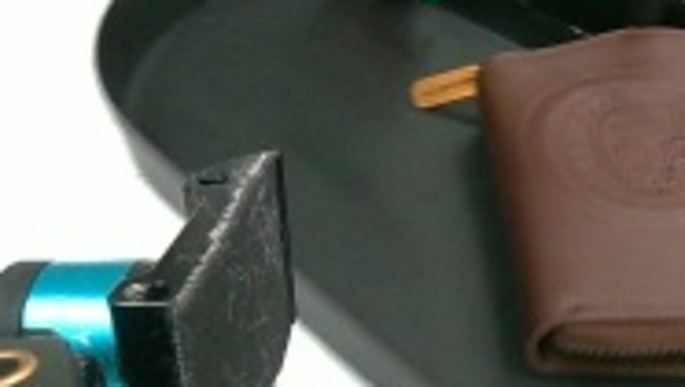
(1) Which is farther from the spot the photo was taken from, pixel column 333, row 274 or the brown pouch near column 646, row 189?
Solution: Pixel column 333, row 274.
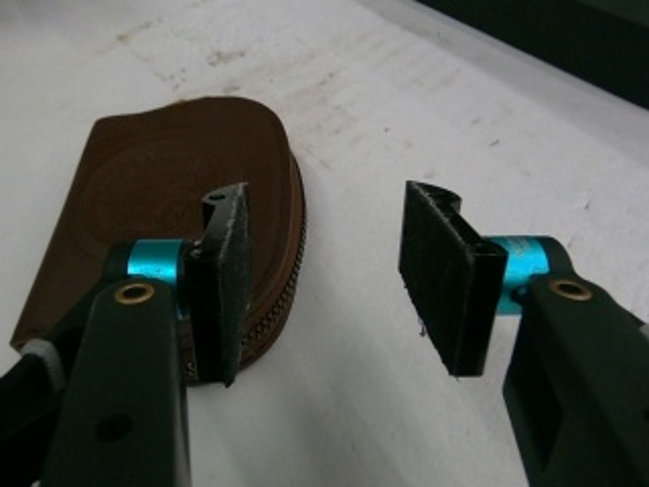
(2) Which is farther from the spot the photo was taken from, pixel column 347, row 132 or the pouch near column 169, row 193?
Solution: Pixel column 347, row 132.
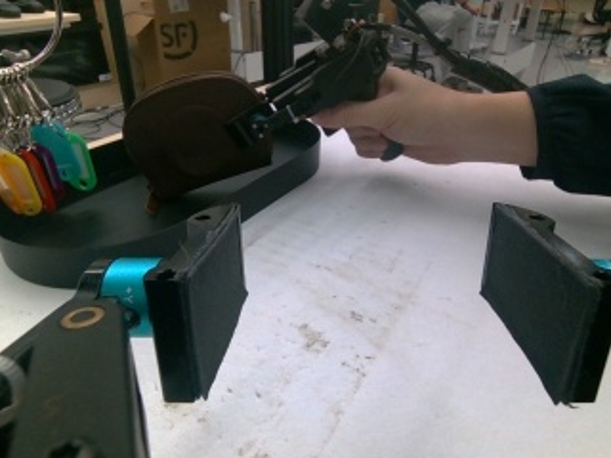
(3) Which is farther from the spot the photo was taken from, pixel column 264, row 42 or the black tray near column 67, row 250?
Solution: Pixel column 264, row 42.
